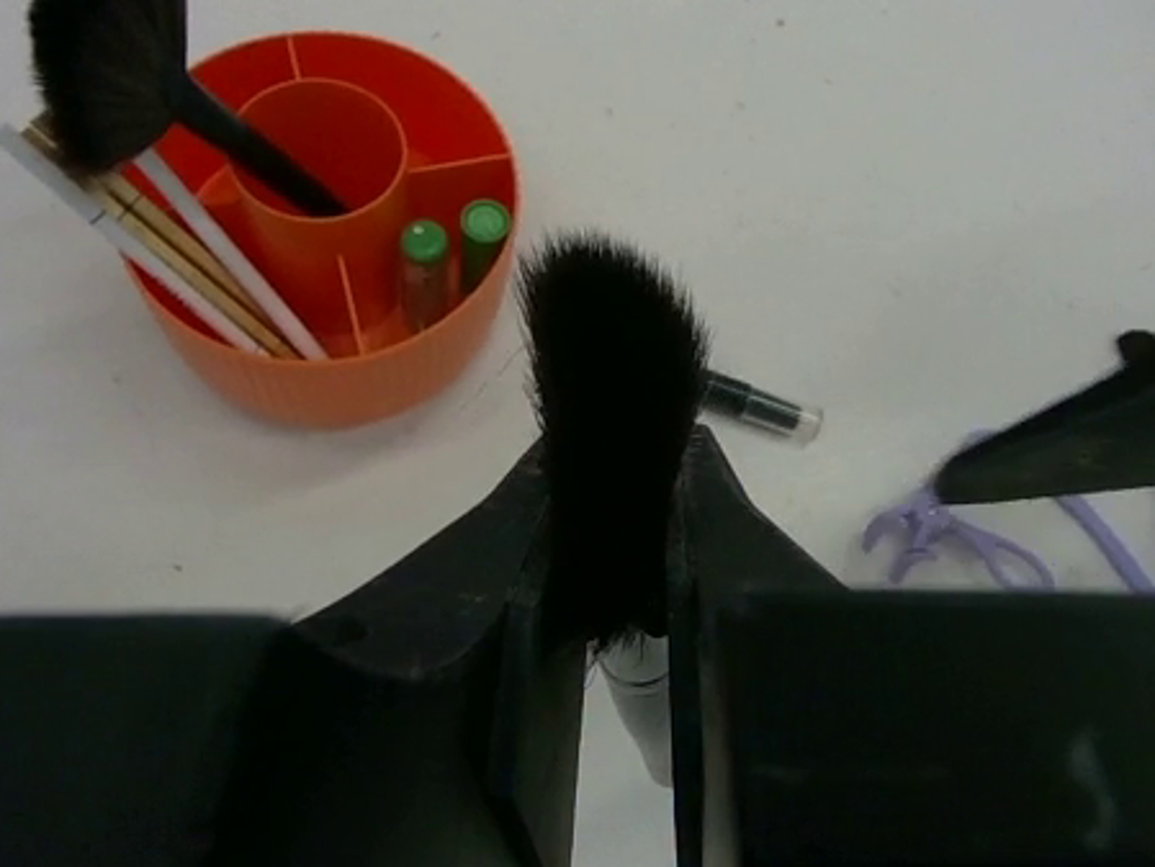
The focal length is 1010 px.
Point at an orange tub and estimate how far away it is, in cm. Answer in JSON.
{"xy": [389, 163], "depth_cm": 37.9}
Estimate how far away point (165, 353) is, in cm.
43.4
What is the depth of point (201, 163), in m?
0.400
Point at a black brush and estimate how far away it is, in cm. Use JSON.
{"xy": [618, 338], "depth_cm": 10.2}
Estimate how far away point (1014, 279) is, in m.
0.548
